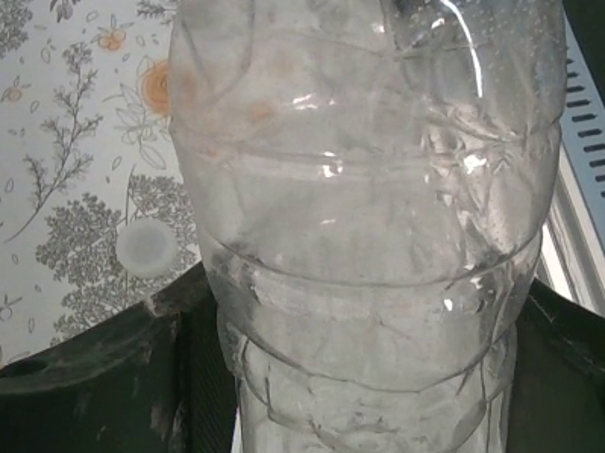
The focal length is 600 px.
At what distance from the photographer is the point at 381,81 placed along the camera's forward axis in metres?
0.071

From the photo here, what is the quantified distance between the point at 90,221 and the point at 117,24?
0.437 ft

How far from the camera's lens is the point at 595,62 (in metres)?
0.397

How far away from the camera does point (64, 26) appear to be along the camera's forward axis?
38.5cm

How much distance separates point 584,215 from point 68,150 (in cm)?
31.8

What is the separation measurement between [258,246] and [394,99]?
0.027m

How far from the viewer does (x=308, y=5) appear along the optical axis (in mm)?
73

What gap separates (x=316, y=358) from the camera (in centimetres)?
8.5

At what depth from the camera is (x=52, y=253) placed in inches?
13.48

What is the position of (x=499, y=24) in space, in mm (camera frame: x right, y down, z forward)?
(25, -26, 72)

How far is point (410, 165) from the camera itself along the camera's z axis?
0.236 ft

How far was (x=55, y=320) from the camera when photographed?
33.2 cm

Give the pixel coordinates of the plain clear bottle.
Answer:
(366, 199)

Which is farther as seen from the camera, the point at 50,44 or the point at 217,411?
the point at 50,44

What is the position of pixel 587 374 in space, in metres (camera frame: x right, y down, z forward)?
(0.034, 0.018, 0.068)

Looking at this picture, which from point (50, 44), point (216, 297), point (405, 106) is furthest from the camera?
point (50, 44)

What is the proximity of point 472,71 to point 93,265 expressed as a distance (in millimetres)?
305

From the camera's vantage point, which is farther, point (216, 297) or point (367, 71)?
point (216, 297)
